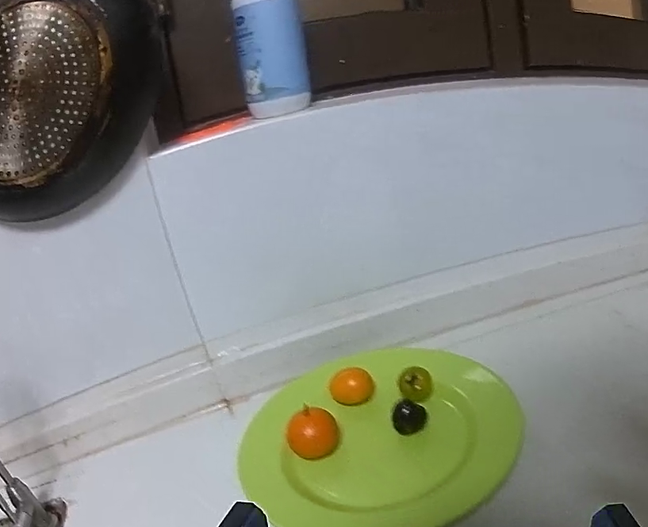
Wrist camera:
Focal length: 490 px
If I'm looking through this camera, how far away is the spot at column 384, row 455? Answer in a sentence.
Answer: The spot at column 384, row 455 sits about 0.337 m away.
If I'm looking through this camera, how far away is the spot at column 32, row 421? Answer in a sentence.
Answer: The spot at column 32, row 421 sits about 0.430 m away.
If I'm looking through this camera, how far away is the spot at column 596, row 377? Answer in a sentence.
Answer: The spot at column 596, row 377 sits about 0.363 m away.
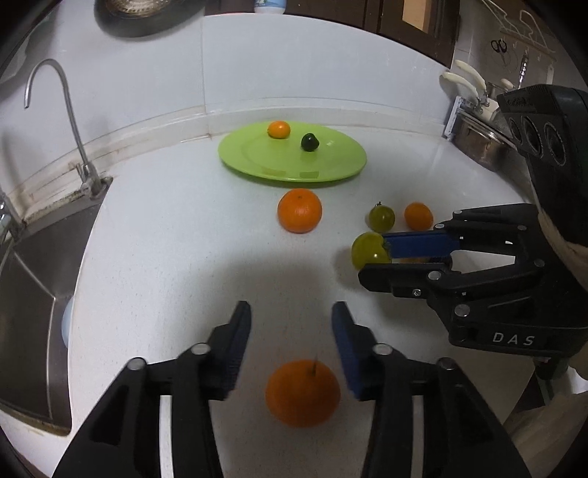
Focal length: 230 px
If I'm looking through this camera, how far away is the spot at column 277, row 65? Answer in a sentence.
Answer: The spot at column 277, row 65 sits about 0.316 m away.
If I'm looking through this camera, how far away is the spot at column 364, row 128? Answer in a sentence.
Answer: The spot at column 364, row 128 sits about 0.457 m away.
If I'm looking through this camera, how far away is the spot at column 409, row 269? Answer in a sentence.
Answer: The spot at column 409, row 269 sits about 0.107 m away.
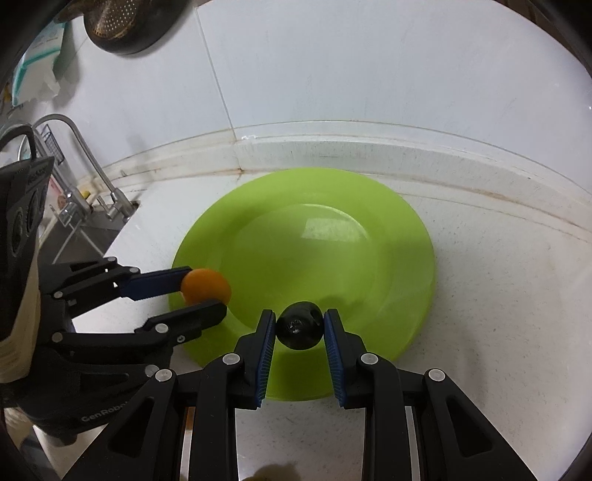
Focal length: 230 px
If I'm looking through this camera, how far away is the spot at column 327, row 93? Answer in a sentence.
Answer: The spot at column 327, row 93 sits about 0.195 m away.
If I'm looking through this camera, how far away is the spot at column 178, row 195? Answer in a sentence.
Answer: The spot at column 178, row 195 sits about 0.296 m away.
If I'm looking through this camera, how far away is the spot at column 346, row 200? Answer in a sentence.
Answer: The spot at column 346, row 200 sits about 0.209 m away.
